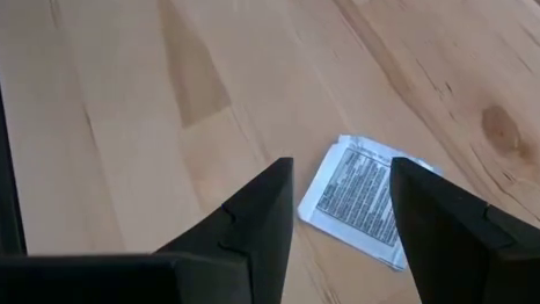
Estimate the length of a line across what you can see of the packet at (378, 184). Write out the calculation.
True size ≈ 5.1 cm
Edges: (348, 244), (397, 150)
Size in pixels = √((397 - 348)² + (244 - 150)²) = 106 px
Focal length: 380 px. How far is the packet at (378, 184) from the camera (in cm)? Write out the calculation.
Distance from the camera = focal length · true size / size in pixels = 380 · 5.1 / 106 = 18.3 cm
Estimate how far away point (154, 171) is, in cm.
20.5
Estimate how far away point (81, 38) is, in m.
0.248
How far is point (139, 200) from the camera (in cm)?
20.0
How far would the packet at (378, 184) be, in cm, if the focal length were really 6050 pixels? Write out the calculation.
Distance from the camera = focal length · true size / size in pixels = 6050 · 5.1 / 106 = 291.1 cm
